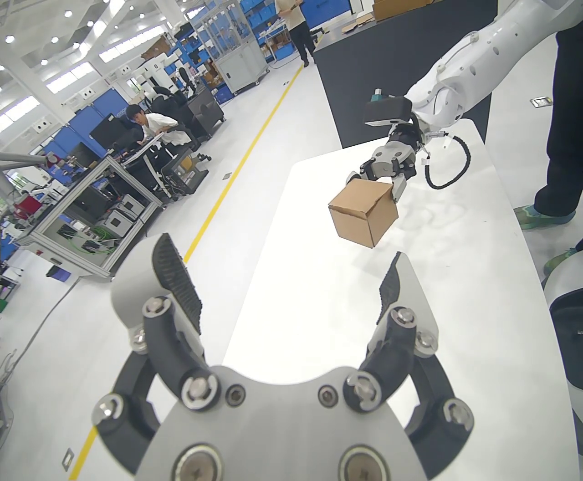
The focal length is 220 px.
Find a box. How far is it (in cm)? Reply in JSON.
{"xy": [363, 211], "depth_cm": 34.0}
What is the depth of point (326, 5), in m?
4.358
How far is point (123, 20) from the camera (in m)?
4.998
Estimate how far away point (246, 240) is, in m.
1.851
